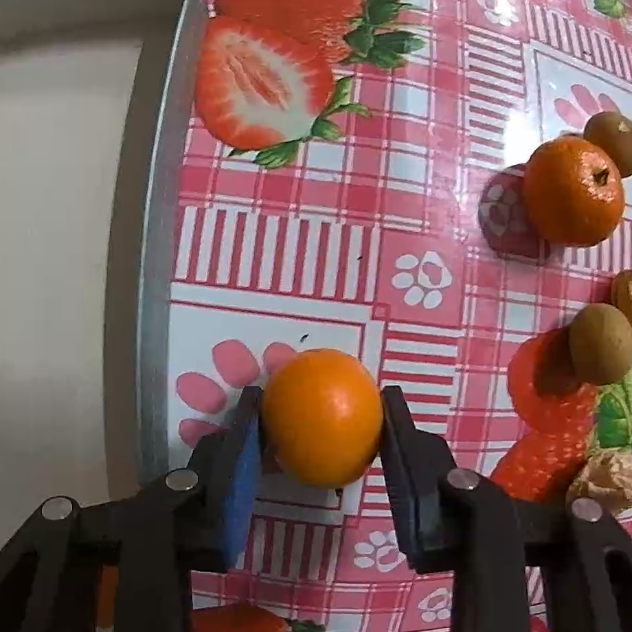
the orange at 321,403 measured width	1.2 inches.
